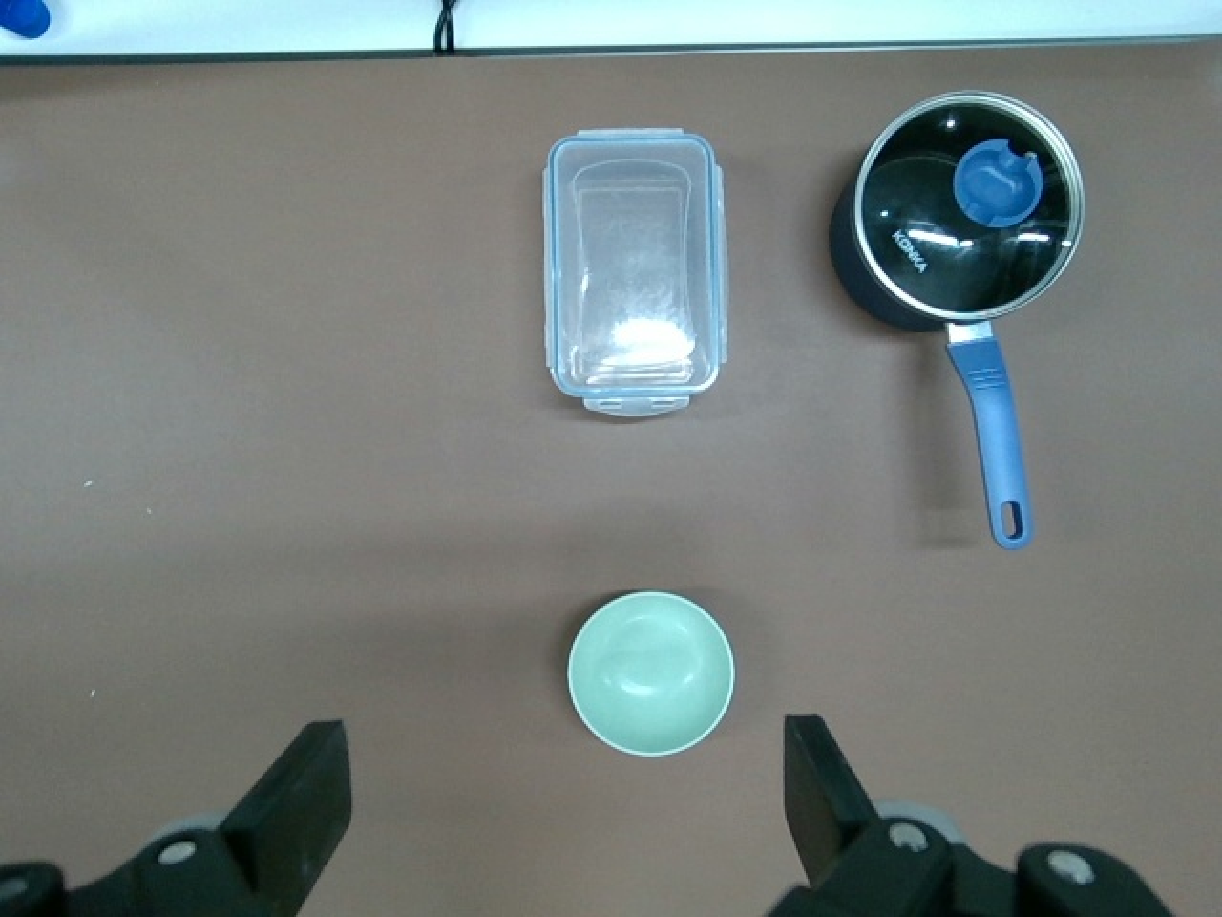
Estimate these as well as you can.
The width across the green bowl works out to 13.8 centimeters.
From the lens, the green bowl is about 63.6 centimeters away.
